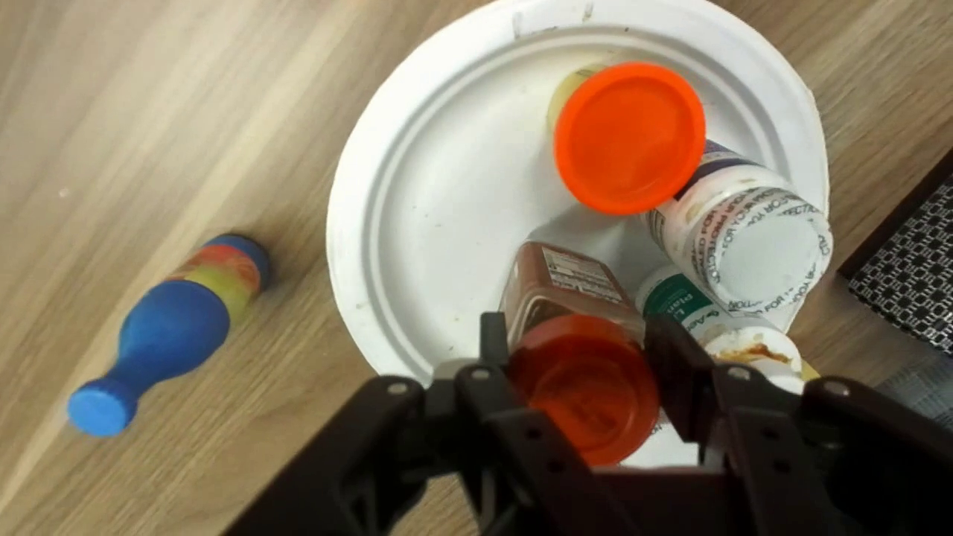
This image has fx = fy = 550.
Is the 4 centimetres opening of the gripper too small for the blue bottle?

nope

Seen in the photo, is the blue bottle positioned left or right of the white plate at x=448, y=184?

left

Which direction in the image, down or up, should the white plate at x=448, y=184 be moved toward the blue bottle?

down

